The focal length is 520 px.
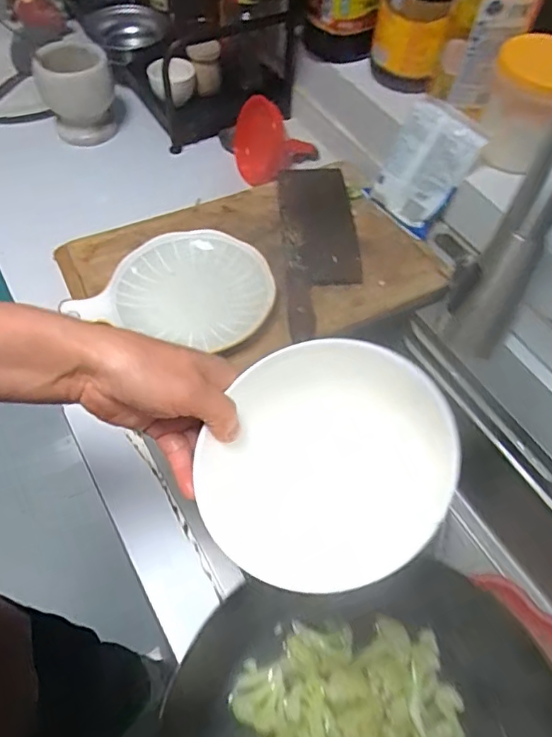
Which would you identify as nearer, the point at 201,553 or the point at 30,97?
the point at 201,553

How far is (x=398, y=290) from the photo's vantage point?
659mm

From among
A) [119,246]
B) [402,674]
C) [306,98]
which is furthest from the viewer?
[306,98]

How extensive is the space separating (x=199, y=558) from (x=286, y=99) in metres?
0.782

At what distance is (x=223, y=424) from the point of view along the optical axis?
317mm

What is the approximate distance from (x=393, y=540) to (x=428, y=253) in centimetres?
52.2

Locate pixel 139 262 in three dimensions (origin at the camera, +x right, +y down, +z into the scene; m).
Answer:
(-0.169, -0.131, 0.647)

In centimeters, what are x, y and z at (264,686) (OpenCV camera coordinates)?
(-1.0, 26.1, 43.1)

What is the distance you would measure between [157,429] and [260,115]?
2.035ft

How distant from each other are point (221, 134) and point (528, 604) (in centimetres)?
81.8

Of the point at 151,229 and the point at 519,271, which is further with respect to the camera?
the point at 151,229

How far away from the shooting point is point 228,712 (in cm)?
42.1

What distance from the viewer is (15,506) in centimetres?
134.4

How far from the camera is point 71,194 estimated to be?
902 mm

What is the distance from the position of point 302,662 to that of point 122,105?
34.92 inches

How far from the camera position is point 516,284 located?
1.192ft

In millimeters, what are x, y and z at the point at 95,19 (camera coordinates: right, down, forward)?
(-314, -605, 909)

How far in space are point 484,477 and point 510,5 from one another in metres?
0.627

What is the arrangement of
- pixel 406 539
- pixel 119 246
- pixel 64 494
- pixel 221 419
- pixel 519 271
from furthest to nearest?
pixel 64 494, pixel 119 246, pixel 519 271, pixel 221 419, pixel 406 539

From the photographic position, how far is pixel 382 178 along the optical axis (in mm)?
716

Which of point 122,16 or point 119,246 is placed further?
point 122,16

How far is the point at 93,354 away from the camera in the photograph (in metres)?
0.288

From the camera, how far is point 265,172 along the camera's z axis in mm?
798
